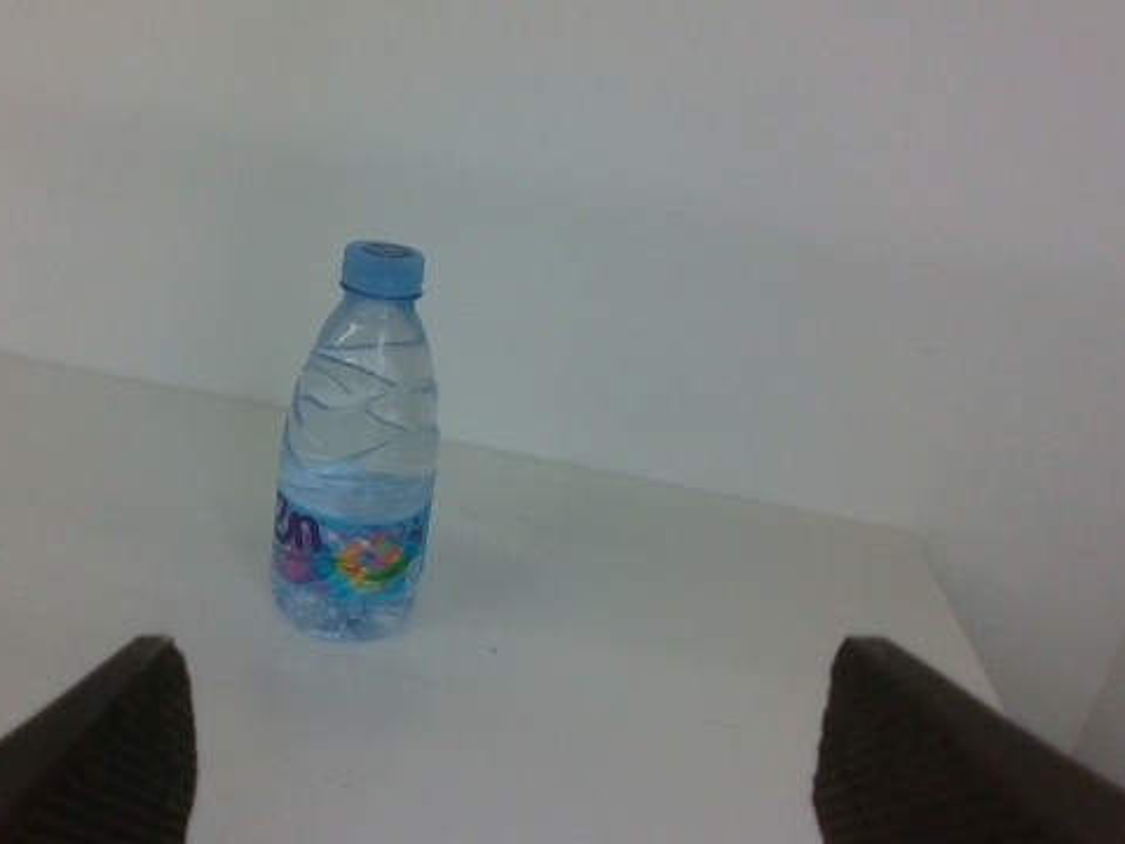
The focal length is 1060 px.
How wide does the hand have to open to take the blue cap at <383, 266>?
3.1 cm, roughly.

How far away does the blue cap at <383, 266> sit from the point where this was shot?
It's about 40.7 cm away.

